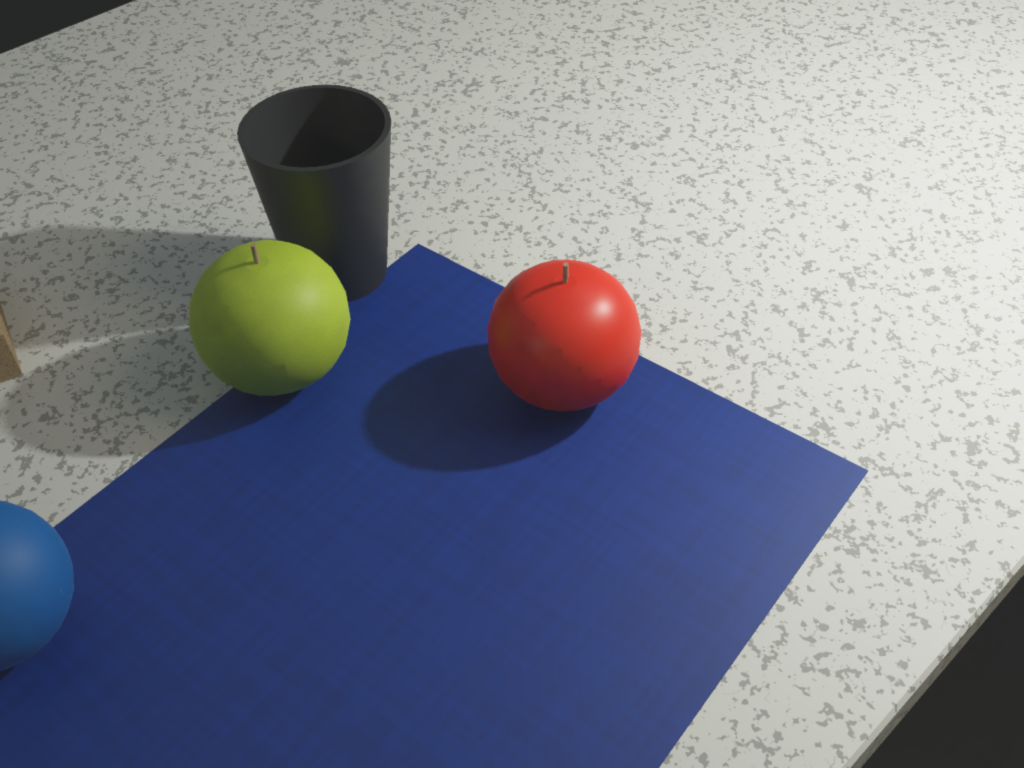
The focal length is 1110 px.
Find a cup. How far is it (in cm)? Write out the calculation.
Location: (327, 195)
Opposite edges: (258, 193), (388, 193)
Span in pixels = 388 - 258 = 130 px
Real span ≈ 6.3 cm
Distance from the camera = focal length * real span / span in pixels = 1110 * 6.3 / 130 = 53.8 cm
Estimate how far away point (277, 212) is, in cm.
54.2
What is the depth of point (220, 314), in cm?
49.6
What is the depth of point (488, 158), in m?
0.677
